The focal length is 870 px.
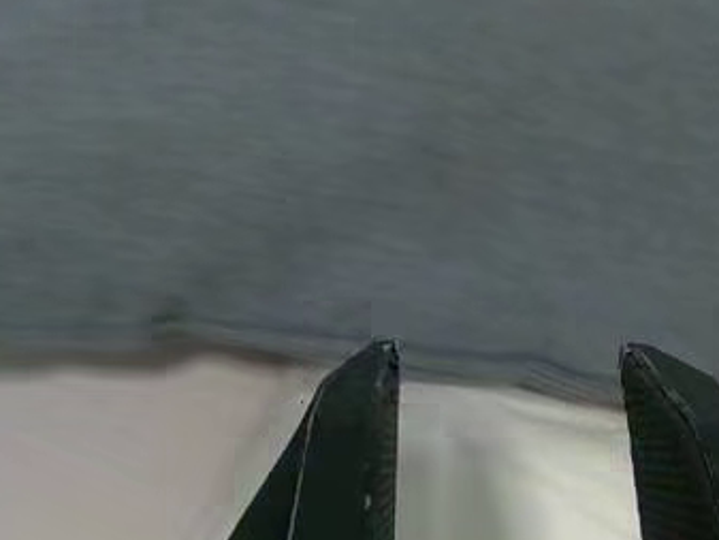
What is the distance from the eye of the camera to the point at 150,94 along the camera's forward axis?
0.790 feet

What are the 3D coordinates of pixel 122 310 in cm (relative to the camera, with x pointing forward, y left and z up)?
(24.4, 6.4, -1.1)

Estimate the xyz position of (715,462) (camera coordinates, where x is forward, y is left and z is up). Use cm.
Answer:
(8.3, -3.5, -1.9)

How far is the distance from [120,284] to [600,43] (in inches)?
5.95

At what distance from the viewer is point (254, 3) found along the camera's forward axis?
25.3cm

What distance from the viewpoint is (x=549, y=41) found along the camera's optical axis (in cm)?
24.6

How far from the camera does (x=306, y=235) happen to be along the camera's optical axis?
0.242 metres

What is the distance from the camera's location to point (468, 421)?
0.259m

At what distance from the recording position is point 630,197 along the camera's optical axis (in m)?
0.235

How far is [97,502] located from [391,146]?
0.160m

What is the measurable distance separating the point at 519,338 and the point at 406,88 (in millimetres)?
77

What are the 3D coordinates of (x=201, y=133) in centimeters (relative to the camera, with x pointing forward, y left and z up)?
(23.8, 4.2, 3.7)

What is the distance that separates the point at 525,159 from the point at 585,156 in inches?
0.66

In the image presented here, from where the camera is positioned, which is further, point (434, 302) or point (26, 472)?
point (26, 472)

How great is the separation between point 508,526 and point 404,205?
3.74 inches

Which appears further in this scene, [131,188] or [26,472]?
[26,472]

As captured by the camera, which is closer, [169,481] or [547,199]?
[547,199]

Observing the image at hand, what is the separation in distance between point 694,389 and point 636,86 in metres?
0.166

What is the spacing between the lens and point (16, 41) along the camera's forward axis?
254 mm

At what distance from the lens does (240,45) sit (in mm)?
246

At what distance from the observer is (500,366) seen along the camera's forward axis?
0.810 ft
